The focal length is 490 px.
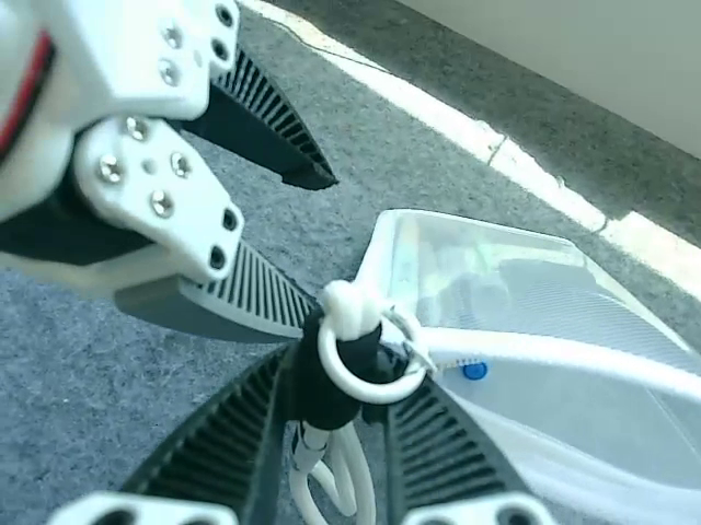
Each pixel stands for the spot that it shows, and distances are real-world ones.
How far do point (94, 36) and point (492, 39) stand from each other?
46.6 cm

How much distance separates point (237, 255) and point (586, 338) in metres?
0.243

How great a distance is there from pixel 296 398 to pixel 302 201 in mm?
221

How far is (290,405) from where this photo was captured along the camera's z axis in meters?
0.116

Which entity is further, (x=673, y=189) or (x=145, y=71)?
(x=673, y=189)

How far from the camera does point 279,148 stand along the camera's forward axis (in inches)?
5.99

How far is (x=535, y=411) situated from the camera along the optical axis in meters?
0.249

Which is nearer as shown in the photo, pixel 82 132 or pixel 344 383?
pixel 82 132

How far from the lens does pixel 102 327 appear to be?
0.832 feet

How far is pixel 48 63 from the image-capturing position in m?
0.069

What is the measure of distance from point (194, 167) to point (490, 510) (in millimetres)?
78

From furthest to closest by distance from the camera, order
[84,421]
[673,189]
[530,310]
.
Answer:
[673,189] > [530,310] > [84,421]

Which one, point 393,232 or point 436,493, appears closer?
point 436,493

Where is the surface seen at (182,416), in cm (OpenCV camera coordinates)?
(-8.5, 7.2, 23.4)

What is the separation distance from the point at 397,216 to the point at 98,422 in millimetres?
201

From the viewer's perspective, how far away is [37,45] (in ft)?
0.222

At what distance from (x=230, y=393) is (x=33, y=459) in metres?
0.171

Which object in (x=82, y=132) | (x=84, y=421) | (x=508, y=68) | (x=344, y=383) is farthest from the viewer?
(x=508, y=68)

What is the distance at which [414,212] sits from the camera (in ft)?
1.077

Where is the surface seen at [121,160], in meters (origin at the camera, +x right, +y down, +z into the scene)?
(-0.039, -0.017, 0.080)

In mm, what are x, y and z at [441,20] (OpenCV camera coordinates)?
(78, -239, 487)

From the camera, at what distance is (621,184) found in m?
0.386

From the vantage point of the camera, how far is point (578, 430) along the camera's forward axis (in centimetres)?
24.5
